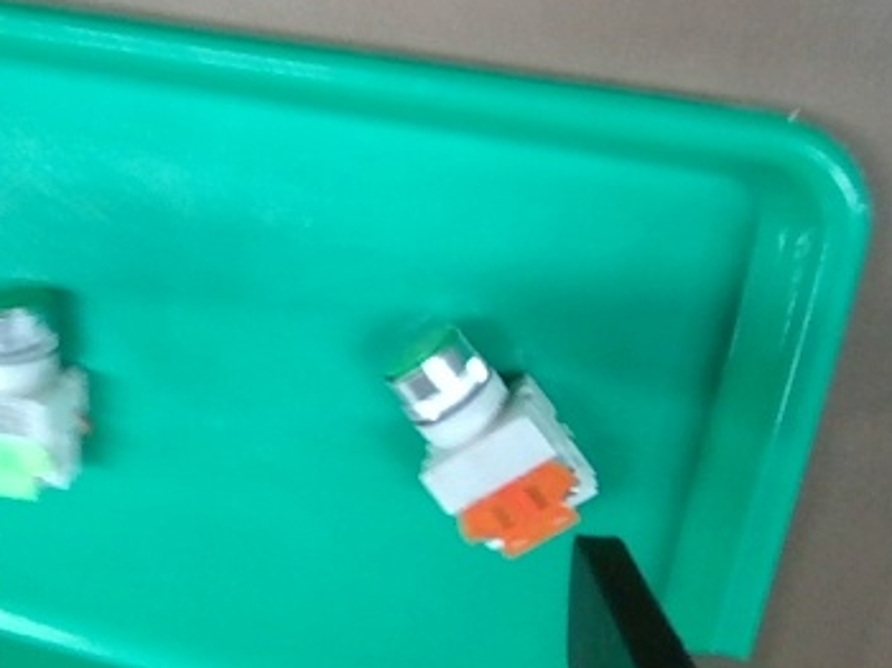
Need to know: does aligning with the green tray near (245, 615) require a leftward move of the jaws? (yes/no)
Yes.
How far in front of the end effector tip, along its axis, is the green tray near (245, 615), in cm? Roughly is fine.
17 cm.
